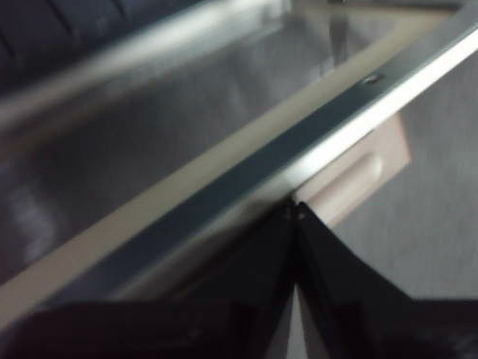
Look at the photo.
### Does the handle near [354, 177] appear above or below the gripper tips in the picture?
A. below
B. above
B

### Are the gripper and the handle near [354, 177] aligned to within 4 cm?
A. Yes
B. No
A

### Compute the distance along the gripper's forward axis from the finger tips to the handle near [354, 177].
3.2 cm

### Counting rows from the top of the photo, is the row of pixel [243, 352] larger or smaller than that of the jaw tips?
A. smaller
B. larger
B

